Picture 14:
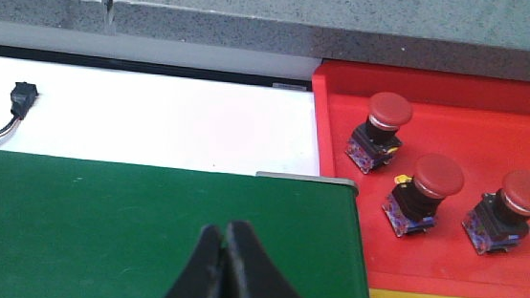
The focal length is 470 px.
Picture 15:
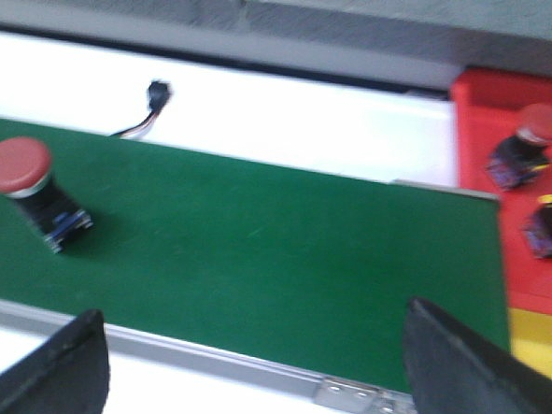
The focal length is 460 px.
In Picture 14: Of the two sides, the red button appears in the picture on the right.
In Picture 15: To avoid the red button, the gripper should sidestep right.
